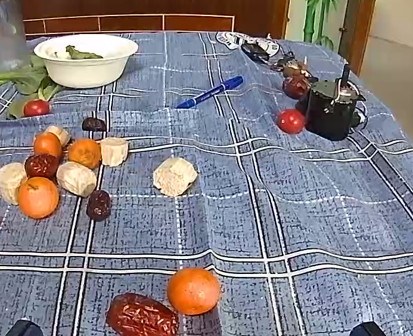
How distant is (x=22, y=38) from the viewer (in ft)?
1.745

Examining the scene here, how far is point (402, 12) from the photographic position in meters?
3.719

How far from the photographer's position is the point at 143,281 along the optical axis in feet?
0.809

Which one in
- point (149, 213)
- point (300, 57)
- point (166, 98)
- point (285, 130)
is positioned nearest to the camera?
point (149, 213)

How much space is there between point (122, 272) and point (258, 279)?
0.100m

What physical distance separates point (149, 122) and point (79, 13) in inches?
31.34

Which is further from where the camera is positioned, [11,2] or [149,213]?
[11,2]

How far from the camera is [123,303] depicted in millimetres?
207

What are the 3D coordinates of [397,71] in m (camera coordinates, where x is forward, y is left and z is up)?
(3.019, -1.776, 0.945)

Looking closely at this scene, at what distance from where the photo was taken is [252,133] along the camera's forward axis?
40.8 cm

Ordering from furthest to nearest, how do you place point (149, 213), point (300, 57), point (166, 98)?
1. point (300, 57)
2. point (166, 98)
3. point (149, 213)

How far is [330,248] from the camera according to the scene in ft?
0.894

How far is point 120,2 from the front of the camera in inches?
38.80

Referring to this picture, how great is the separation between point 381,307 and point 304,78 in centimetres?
36.3

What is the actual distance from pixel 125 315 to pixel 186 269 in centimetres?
4.8

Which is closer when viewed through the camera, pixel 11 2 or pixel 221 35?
pixel 11 2

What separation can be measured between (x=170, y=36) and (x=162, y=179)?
454 mm

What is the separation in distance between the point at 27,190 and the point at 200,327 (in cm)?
18.0

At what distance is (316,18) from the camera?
1107 millimetres

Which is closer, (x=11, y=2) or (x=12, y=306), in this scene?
(x=12, y=306)

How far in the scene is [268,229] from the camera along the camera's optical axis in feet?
0.947

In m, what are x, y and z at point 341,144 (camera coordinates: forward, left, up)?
(0.415, -0.160, 0.031)

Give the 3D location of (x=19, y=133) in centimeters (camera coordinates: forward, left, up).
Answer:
(39.8, 22.3, 4.7)
